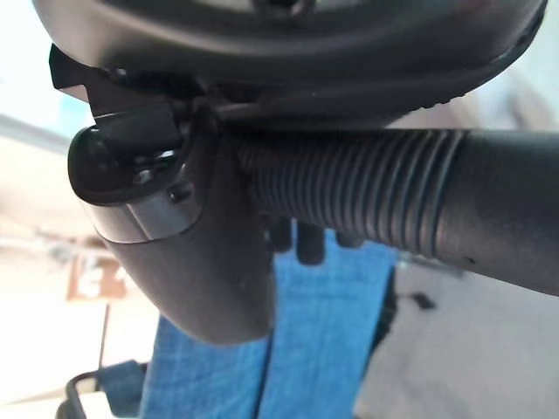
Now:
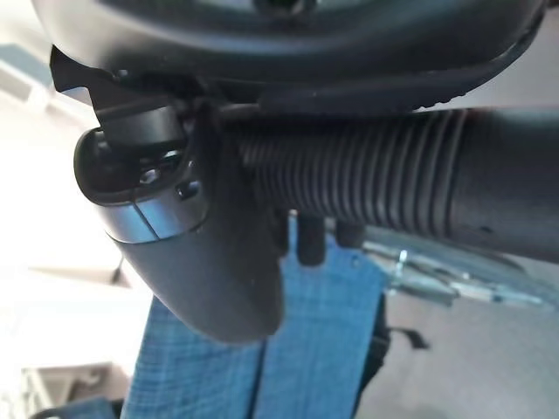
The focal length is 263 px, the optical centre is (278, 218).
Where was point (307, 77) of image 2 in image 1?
on the gripper
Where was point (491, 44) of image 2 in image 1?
on the gripper
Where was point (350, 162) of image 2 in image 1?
moved
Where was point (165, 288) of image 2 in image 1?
on the gripper
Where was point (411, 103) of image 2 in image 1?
on the gripper
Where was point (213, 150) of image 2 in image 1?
on the gripper
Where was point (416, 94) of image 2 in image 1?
on the gripper
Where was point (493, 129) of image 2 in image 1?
on the gripper
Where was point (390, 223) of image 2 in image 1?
on the gripper
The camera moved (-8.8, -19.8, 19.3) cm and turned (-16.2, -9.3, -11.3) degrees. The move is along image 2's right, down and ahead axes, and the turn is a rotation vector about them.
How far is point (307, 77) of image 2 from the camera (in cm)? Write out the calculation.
In image 1: it moves with the camera, so can't triangulate
Depth ≈ 4.9 cm
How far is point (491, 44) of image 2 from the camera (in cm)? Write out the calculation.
In image 1: it moves with the camera, so can't triangulate
Depth ≈ 4.4 cm
